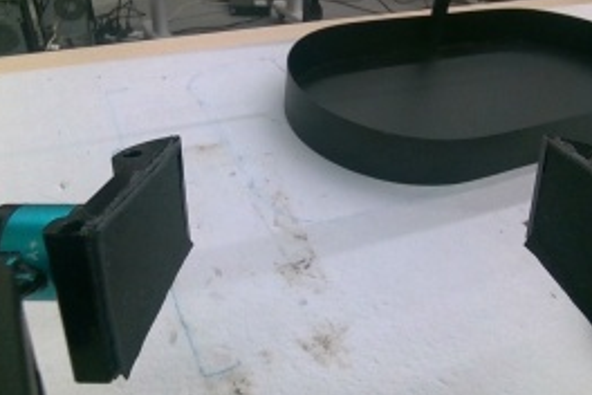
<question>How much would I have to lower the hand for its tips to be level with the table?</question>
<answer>around 89 millimeters</answer>
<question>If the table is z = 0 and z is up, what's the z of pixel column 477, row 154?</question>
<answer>around 19 millimeters</answer>
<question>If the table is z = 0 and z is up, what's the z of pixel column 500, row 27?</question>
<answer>around 19 millimeters</answer>
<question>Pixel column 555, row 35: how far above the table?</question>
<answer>around 15 millimeters</answer>
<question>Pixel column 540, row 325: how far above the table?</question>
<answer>around 0 millimeters</answer>
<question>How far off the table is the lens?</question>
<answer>around 162 millimeters</answer>
